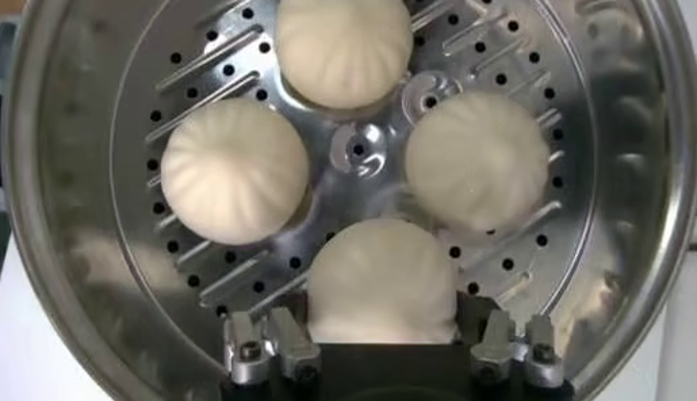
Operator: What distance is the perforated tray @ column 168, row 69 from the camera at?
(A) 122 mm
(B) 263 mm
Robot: (B)
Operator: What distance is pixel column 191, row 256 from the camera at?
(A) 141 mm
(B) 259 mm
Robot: (B)
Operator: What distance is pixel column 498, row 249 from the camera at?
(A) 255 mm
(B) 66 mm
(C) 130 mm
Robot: (A)
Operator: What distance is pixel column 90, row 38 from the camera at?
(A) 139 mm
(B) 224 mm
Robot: (B)
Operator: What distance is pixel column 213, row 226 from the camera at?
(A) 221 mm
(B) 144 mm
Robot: (A)
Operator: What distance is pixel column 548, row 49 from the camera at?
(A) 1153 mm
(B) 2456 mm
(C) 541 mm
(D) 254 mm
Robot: (D)
